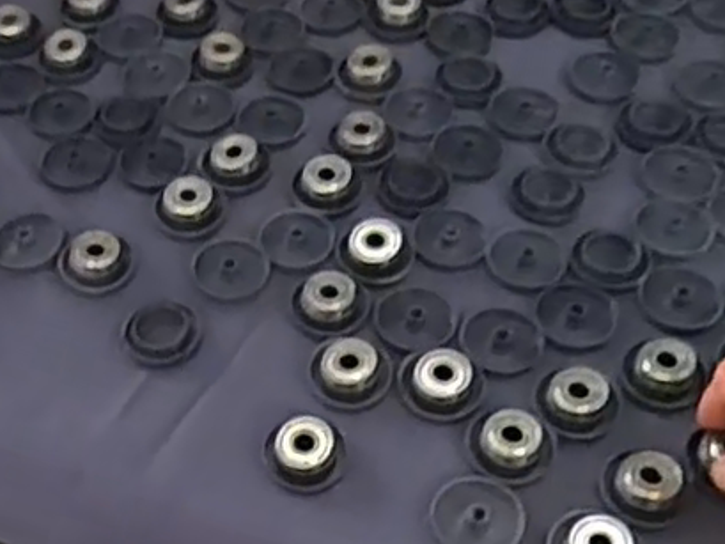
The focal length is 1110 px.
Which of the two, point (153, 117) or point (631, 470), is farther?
point (153, 117)

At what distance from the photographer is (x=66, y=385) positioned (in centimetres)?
45.4

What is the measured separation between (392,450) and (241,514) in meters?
0.065

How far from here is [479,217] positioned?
51.2 cm

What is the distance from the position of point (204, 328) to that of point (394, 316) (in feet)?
0.265

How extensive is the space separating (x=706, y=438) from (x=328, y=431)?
0.468 ft

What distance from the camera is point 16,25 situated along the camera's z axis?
1.930 feet

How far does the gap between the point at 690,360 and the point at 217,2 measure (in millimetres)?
314

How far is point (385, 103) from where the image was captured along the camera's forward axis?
0.563 m

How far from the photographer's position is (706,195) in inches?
20.86

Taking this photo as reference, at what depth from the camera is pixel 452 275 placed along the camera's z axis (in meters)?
0.492

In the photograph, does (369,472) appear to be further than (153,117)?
No

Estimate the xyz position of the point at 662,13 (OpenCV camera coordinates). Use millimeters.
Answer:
(149, -129, 616)

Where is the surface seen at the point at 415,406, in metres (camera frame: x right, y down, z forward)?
(0.020, 0.055, 0.449)

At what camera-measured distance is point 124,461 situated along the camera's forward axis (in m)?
0.438

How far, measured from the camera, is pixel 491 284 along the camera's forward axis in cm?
49.1

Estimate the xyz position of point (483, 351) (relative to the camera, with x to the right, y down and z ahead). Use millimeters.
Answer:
(48, 34, 471)

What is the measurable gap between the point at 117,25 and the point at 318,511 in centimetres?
30.5

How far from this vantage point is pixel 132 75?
0.577m

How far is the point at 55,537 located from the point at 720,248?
32.2 centimetres
